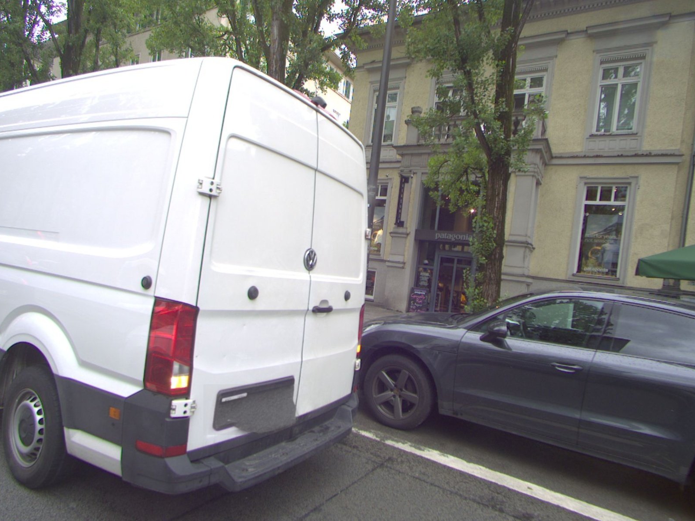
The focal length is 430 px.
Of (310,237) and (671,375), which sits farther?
(671,375)

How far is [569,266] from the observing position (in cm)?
1391

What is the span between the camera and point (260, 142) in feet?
7.63

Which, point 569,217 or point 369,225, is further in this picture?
point 569,217

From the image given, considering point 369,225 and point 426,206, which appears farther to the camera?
point 426,206

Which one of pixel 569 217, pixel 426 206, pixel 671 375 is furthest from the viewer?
pixel 426 206

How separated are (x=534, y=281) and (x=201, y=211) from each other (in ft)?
46.2

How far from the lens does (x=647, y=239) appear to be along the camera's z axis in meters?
12.9

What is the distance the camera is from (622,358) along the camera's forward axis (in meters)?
3.46

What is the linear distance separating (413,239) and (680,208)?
25.5 ft

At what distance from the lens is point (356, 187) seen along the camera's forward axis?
3.23m

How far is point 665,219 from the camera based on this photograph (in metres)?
12.8

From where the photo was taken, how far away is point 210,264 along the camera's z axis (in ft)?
6.88

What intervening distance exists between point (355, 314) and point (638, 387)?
90.3 inches

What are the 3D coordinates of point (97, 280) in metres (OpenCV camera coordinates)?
(-1.33, 0.10, 2.25)

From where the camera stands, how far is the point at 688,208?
12.6 meters

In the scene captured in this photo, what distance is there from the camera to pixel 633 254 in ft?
42.9

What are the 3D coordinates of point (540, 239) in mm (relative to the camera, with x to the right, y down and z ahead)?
(6406, -666, 14412)

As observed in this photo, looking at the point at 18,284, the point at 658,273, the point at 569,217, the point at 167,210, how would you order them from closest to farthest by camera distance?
1. the point at 167,210
2. the point at 18,284
3. the point at 658,273
4. the point at 569,217

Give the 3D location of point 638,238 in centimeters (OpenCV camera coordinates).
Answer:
(874, -63, 1304)

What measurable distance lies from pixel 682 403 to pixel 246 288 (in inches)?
132

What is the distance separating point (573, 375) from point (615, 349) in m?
0.40

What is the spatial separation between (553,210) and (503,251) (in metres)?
6.71
